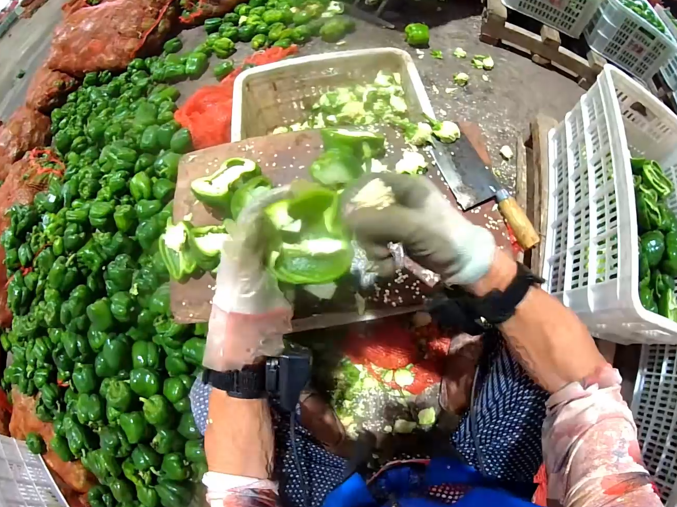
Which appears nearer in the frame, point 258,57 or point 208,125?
point 208,125

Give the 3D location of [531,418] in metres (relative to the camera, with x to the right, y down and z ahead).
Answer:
(0.226, 0.190, 0.287)

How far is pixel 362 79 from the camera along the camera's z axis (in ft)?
2.03

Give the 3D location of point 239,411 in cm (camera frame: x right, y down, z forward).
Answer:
(-9.9, 15.3, 27.5)

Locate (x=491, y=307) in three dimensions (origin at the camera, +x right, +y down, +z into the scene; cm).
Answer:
(13.3, 4.6, 25.4)

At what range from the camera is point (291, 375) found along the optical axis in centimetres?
29.8

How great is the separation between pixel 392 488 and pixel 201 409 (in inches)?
10.12

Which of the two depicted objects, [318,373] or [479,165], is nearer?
[479,165]

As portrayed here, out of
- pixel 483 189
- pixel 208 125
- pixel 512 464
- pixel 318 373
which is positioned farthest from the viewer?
pixel 208 125

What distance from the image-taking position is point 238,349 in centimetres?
26.5

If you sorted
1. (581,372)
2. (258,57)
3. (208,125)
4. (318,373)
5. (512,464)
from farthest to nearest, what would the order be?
(258,57), (208,125), (318,373), (512,464), (581,372)

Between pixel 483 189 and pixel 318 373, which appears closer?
pixel 483 189

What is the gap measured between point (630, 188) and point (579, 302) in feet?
0.72

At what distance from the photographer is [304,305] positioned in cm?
44.1

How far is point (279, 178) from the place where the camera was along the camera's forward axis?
1.579 ft

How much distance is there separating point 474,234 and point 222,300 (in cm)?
21.8

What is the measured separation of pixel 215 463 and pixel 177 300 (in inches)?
10.35

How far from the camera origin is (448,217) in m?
0.23

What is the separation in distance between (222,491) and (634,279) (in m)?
0.56

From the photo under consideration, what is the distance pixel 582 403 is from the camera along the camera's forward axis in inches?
7.69

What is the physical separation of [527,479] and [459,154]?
492mm

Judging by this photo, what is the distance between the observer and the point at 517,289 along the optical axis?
23.9 centimetres

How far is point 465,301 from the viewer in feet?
0.89
